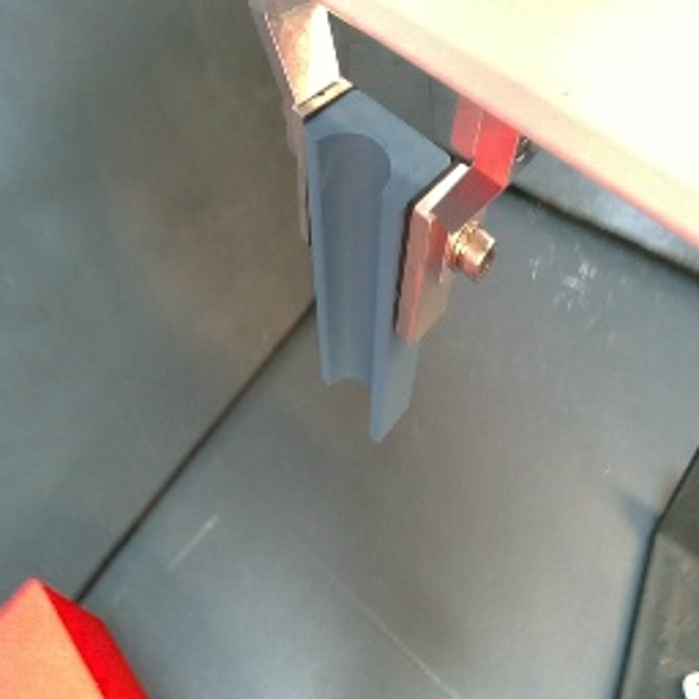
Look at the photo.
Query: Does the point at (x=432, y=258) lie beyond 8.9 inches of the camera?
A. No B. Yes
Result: A. No
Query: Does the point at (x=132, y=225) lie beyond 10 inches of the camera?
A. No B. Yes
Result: A. No
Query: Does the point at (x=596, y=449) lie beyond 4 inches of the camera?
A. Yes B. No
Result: A. Yes
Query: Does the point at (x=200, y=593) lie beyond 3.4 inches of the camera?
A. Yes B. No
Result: A. Yes
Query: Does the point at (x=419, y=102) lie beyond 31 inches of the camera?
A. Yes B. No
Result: B. No
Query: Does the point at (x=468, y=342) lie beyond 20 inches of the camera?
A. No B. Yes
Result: A. No
